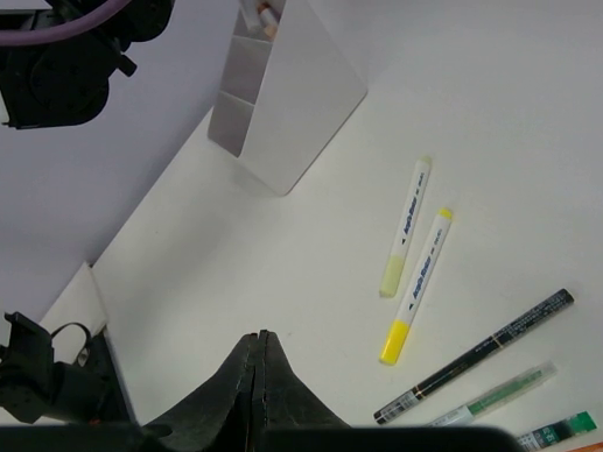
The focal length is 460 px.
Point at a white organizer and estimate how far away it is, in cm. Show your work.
Position in the image: (291, 90)
Edges: (227, 149), (323, 28)
Size in the image = √((323 − 227)² + (149 − 28)²) = 154 px
True size ≈ 14.6 cm
Depth = focal length × true size / size in the image = 460 × 14.6 / 154 = 43.6 cm
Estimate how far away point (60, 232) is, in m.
0.72
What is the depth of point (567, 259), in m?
0.28
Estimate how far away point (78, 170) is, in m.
0.69
